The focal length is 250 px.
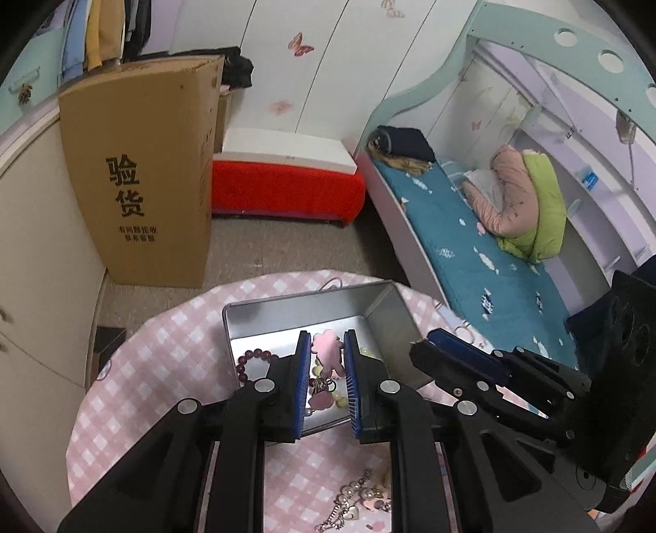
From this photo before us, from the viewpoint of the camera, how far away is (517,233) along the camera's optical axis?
1073 millimetres

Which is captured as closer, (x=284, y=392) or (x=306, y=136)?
(x=284, y=392)

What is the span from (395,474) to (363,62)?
56.72 inches

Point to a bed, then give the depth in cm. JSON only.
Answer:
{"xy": [472, 230], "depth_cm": 112.1}

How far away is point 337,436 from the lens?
186mm

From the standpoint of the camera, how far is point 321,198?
1215 mm

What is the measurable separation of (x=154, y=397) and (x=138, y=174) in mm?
639

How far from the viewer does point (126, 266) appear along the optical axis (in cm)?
75.7

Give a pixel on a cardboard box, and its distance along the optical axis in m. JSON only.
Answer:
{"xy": [143, 176], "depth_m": 0.516}

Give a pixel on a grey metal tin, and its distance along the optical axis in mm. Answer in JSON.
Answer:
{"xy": [389, 307], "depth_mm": 225}

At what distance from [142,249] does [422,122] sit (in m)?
1.590

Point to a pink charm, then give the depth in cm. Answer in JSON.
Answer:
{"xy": [326, 348], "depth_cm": 12.7}

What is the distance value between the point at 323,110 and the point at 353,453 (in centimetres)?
142.0

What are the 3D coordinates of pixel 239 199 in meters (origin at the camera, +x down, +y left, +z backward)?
(-0.353, 0.423, -1.098)

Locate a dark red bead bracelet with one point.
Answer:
(249,361)

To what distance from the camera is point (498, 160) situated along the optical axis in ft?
3.780

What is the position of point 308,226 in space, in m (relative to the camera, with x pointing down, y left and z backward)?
(-0.263, 0.116, -1.374)

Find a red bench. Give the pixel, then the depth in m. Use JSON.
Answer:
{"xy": [287, 188], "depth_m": 1.119}

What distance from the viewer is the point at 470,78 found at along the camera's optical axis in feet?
3.289

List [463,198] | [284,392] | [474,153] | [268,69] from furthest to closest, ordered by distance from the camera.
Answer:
[474,153] > [463,198] > [268,69] > [284,392]

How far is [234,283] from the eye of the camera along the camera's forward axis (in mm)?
242

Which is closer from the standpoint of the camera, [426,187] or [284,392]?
[284,392]

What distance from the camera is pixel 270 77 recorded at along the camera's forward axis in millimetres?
934
